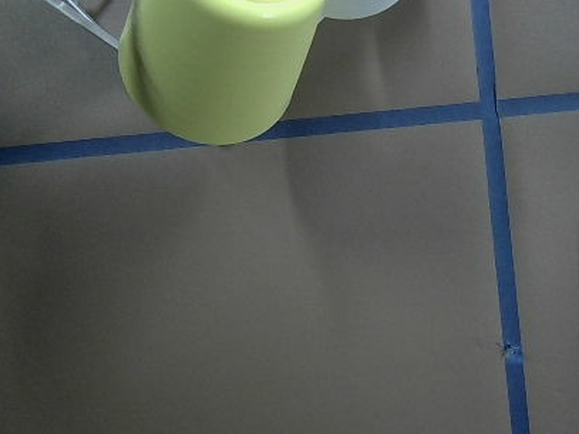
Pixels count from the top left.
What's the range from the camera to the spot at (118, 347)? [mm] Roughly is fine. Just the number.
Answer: 373
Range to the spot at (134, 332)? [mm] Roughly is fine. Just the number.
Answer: 373
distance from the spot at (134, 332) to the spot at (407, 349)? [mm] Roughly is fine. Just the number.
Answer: 151
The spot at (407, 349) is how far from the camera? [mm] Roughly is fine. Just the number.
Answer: 360
